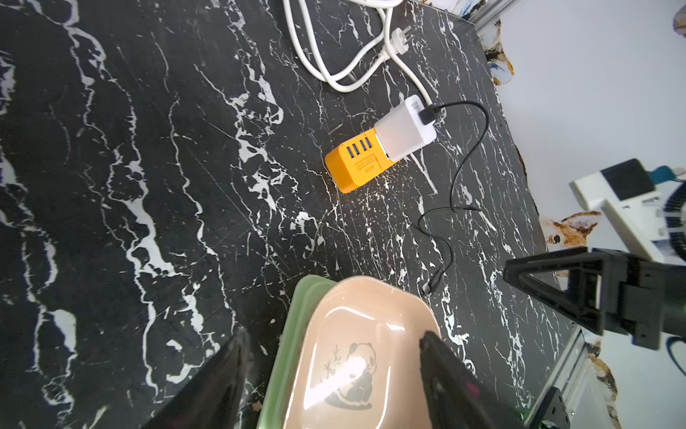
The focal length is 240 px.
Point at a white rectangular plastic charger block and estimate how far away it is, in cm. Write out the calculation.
Position in the image: (403, 134)
Endpoints: (392, 108), (416, 149)
Apparent size = sqrt((416 - 392)^2 + (149 - 108)^2) = 48 px
True size ≈ 4.9 cm
Depth = focal length * true size / apparent size = 240 * 4.9 / 48 = 24.5 cm
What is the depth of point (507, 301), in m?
0.42
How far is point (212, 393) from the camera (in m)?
0.07
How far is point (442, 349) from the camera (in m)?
0.08
